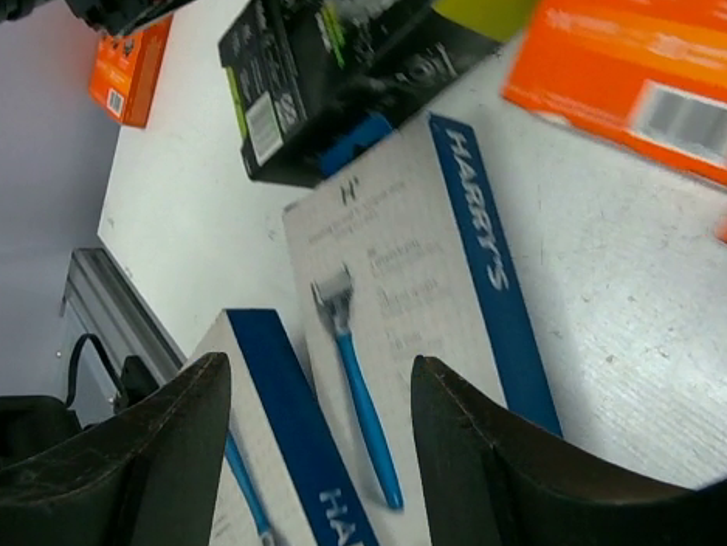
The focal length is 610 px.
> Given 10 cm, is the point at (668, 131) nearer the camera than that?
No
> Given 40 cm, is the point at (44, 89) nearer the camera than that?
No
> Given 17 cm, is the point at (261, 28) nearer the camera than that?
No
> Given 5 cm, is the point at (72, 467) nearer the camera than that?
No
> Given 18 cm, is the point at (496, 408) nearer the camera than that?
Yes
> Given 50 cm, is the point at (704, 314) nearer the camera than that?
Yes
